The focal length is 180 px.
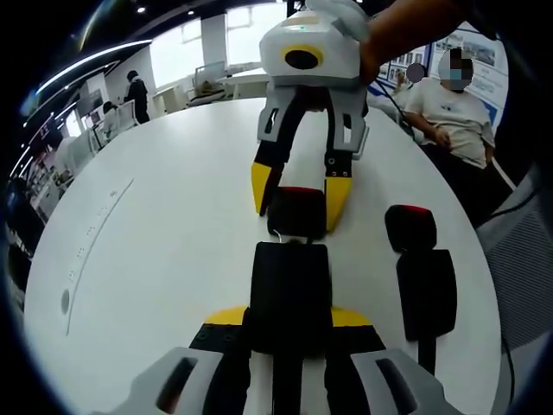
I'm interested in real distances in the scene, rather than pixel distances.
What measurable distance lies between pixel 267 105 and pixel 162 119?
60.1 cm

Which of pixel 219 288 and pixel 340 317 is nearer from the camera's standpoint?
pixel 340 317

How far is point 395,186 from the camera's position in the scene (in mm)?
215

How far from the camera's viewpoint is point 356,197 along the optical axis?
198mm

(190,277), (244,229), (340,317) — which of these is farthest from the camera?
(244,229)

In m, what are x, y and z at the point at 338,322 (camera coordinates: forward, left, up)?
(0.085, -0.029, -0.054)

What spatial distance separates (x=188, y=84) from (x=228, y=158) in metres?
4.74

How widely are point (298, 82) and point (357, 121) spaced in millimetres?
65

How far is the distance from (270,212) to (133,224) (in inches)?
7.26

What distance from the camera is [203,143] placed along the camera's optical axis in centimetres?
29.7

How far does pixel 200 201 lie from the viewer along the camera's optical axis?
196mm

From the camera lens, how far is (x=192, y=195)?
203 millimetres

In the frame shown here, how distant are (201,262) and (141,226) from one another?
4.36 inches

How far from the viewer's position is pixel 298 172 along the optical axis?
0.23m

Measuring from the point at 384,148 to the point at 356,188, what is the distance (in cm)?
15.8

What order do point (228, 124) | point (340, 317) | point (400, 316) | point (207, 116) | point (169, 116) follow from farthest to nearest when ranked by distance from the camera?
point (169, 116), point (207, 116), point (228, 124), point (400, 316), point (340, 317)

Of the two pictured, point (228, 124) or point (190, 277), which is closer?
point (190, 277)

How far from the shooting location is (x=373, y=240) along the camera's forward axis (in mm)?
161

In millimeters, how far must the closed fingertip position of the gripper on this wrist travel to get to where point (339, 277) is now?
49

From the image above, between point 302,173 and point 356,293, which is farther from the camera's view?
point 302,173

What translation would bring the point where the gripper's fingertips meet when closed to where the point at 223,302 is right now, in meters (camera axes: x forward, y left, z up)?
(0.012, 0.051, -0.004)

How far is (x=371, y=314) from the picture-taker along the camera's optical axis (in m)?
0.12

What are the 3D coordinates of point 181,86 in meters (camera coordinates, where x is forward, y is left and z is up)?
(2.791, 2.380, 3.126)

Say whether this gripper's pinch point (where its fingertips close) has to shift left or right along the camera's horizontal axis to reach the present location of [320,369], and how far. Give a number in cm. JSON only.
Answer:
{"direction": "right", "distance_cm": 2.1}

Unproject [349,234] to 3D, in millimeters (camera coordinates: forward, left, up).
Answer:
(167, -62, -12)

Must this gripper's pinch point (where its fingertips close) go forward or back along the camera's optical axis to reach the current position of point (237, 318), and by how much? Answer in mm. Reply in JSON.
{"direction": "back", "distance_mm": 27}

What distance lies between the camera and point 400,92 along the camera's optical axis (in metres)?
1.17
